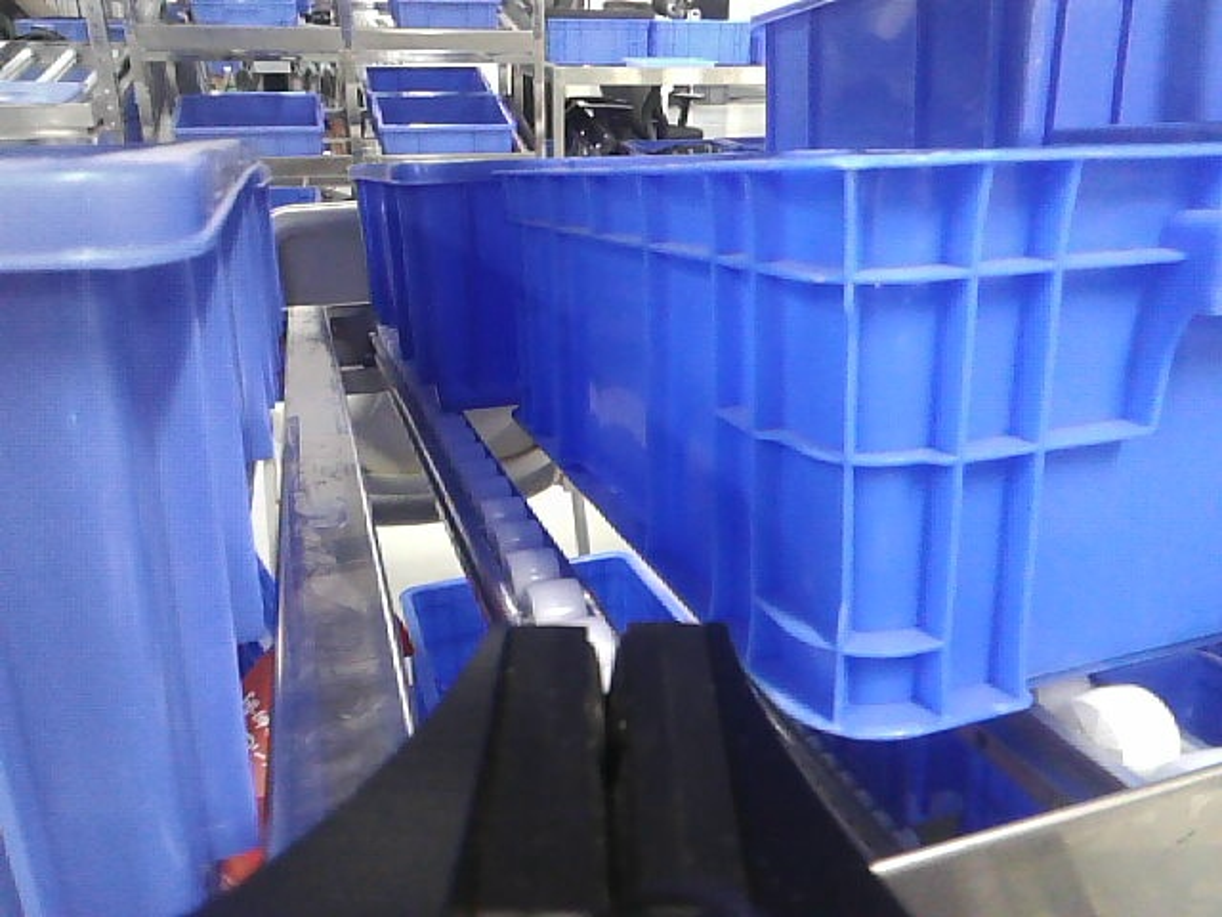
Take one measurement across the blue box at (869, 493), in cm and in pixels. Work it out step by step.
Real size ≈ 15.8 cm
Endpoints: (861, 156), (876, 737)
Apparent size = √((876 - 861)² + (737 - 156)²) = 581 px
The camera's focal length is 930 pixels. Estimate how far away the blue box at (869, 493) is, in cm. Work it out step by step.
Depth = focal length · real size / apparent size = 930 · 15.8 / 581 = 25.3 cm
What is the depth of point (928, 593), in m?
0.271
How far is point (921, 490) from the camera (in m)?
0.263
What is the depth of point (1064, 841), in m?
0.237
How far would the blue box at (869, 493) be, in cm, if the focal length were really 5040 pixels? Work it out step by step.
Depth = focal length · real size / apparent size = 5040 · 15.8 / 581 = 137.1 cm
